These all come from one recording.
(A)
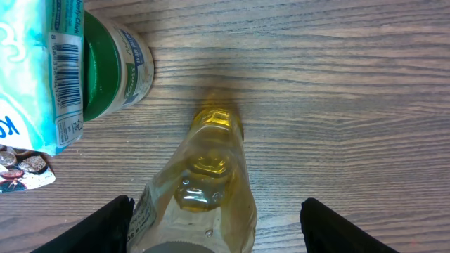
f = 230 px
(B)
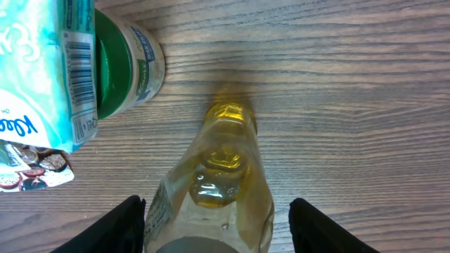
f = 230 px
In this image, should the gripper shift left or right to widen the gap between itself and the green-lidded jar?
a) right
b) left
a
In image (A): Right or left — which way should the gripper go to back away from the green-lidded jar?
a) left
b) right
b
